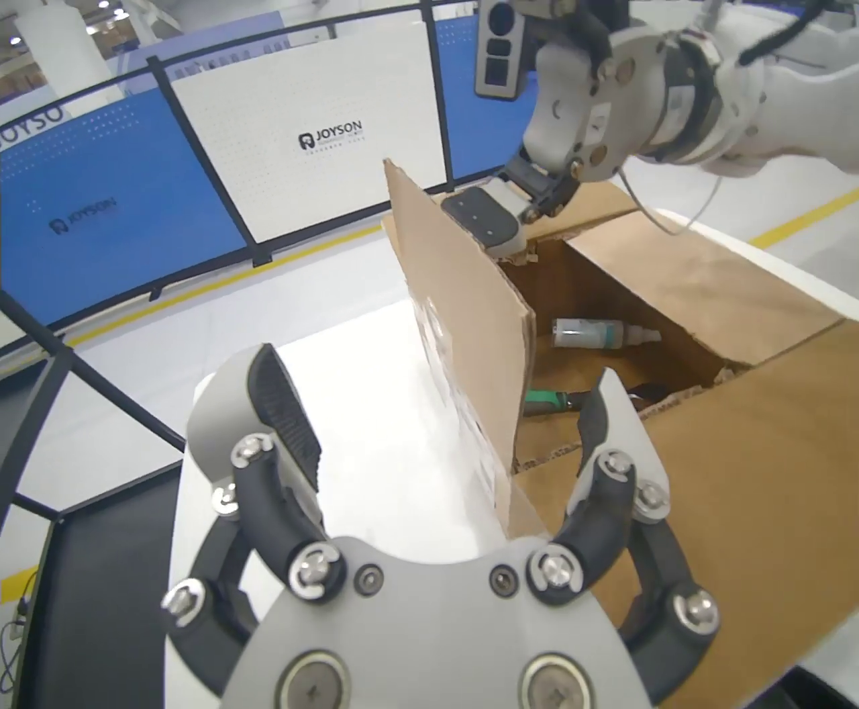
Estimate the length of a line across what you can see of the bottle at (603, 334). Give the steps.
Physical size: about 13.0 cm
Endpoints: (553, 332), (660, 337)
Apparent size = sqrt((660 - 553)^2 + (337 - 332)^2) = 107 px
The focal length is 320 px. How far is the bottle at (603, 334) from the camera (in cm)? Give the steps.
Distance from the camera = focal length * physical size / apparent size = 320 * 13.0 / 107 = 38.9 cm
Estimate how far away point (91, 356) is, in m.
1.750
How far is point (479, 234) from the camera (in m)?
0.179
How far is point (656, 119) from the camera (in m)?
0.154
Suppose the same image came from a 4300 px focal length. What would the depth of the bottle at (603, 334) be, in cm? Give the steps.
Distance from the camera = focal length * physical size / apparent size = 4300 * 13.0 / 107 = 522.4 cm
